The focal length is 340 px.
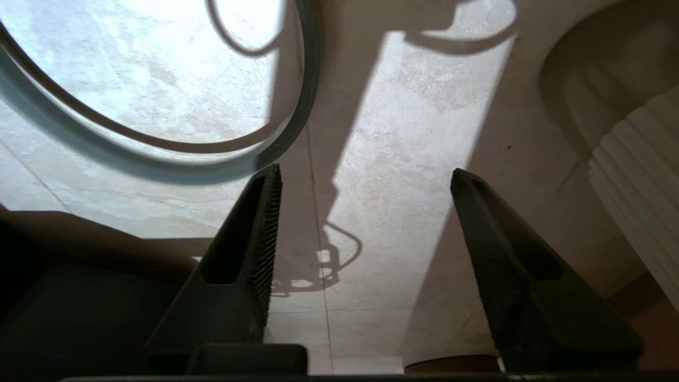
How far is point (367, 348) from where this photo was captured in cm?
85.8

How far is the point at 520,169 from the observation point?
38.8 centimetres

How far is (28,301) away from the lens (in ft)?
1.32

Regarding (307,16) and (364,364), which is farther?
(364,364)

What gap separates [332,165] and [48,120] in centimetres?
26.7

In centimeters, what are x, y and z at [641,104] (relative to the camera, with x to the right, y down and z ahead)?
(18.3, -5.3, 20.3)

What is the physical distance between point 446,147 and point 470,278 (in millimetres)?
324

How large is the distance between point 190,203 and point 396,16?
307mm

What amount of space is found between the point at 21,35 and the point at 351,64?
0.25 meters

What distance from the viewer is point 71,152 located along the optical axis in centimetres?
33.8

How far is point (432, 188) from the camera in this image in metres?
0.41

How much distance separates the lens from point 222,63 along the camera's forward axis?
278 mm

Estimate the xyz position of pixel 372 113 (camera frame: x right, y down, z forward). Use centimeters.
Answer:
(3.0, -7.5, 32.2)

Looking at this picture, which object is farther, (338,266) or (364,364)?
(364,364)

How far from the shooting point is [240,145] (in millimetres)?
344

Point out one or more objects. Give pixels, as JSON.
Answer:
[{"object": "grey hoop", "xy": [158, 165]}]

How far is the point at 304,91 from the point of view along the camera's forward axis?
0.29m

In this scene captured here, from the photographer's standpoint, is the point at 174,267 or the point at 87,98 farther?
the point at 174,267
